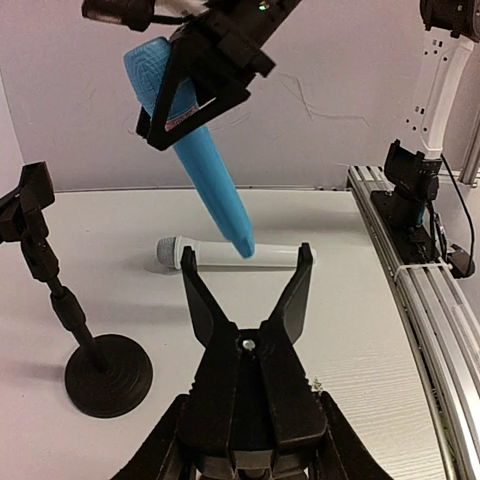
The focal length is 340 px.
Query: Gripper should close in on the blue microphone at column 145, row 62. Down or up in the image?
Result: up
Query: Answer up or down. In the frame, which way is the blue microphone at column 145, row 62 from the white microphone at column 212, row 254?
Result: up
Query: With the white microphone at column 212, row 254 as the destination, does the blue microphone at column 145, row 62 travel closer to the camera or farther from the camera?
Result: farther
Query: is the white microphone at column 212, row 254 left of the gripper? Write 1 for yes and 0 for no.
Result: 1
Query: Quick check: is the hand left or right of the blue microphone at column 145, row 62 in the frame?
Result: right
